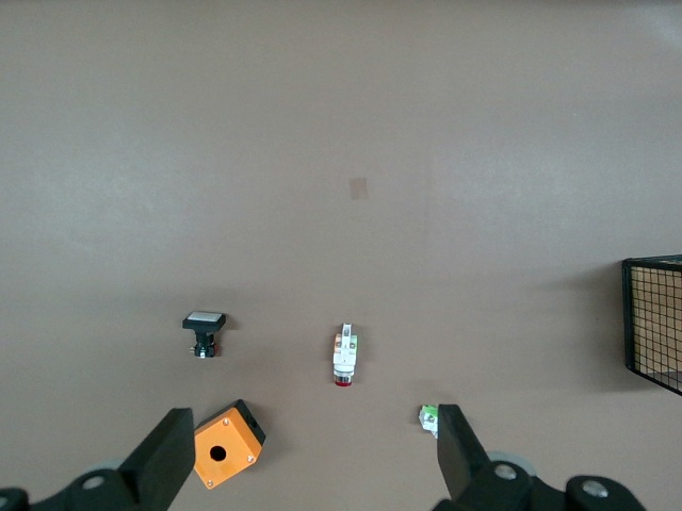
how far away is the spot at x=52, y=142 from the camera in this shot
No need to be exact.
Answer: 57 cm.
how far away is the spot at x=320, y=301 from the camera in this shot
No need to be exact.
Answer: 58 cm.
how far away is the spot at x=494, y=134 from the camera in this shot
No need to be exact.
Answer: 56 cm.
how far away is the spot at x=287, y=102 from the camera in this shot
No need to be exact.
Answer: 56 cm.
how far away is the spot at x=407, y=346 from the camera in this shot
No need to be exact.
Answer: 58 cm.
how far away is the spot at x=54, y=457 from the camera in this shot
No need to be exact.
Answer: 61 cm.
